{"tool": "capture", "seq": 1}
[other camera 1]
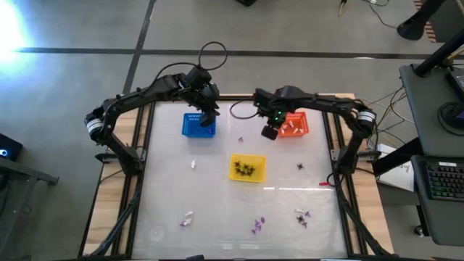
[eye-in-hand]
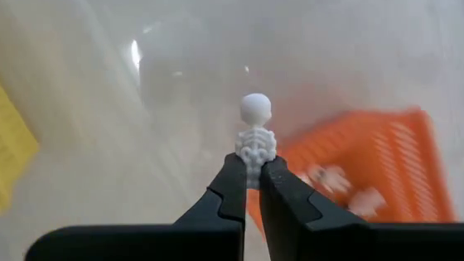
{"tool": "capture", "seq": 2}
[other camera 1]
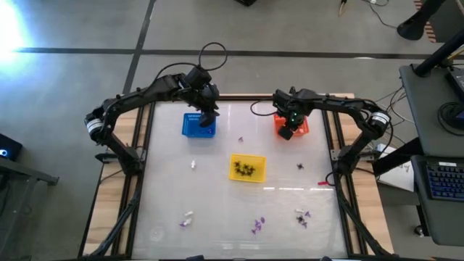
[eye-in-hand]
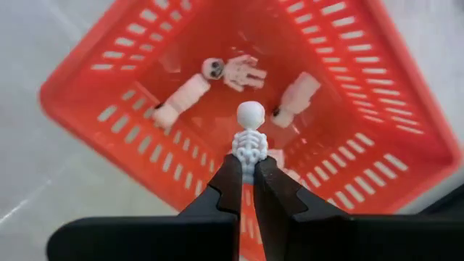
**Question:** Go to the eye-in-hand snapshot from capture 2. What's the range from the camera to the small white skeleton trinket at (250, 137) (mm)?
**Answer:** 110 millimetres.

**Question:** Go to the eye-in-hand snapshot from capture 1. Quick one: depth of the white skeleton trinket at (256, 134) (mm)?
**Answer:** 111 millimetres.

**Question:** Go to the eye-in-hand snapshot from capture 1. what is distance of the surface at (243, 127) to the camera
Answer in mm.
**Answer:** 199 millimetres.

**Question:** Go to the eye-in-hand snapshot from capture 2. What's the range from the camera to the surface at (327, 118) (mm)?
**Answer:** 155 millimetres.

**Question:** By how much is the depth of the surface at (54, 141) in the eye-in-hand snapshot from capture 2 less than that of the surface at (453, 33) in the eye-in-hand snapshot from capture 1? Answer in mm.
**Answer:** 48 millimetres.

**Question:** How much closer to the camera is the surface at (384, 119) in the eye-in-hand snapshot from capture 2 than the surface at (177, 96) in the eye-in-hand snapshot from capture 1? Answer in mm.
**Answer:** 51 millimetres.

